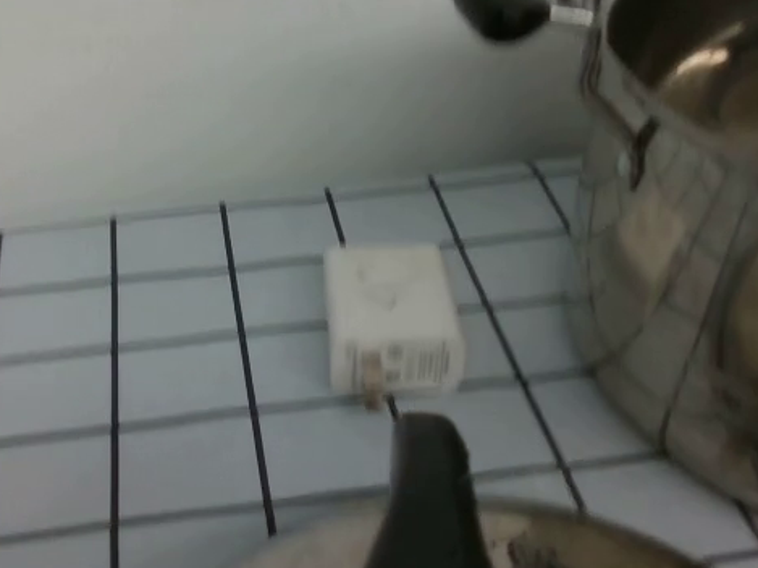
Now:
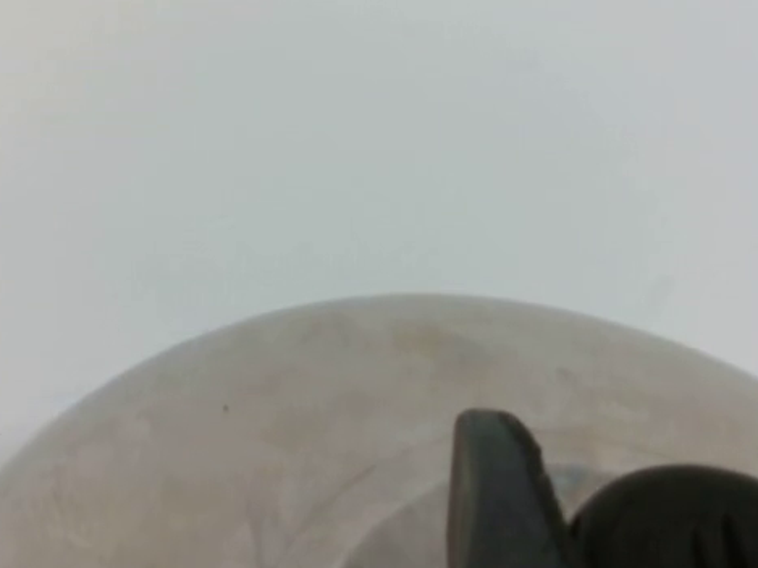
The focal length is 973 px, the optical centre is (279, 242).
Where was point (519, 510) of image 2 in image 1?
on the gripper
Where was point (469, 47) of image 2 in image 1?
out of view
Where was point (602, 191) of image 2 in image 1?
out of view
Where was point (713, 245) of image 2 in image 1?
out of view
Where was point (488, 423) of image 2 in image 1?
on the gripper
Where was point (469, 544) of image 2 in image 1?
on the gripper
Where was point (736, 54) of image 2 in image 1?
out of view
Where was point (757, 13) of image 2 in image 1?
out of view
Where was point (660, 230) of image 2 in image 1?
out of view
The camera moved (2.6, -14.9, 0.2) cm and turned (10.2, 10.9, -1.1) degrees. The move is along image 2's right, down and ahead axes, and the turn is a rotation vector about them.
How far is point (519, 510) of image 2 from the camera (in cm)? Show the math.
Match in image 1: it moves with the camera, so can't triangulate
Estimated depth ≈ 8.8 cm
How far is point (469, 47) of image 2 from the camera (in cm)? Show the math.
Match in image 1: out of view, so can't triangulate
Estimated depth ≈ 39.7 cm
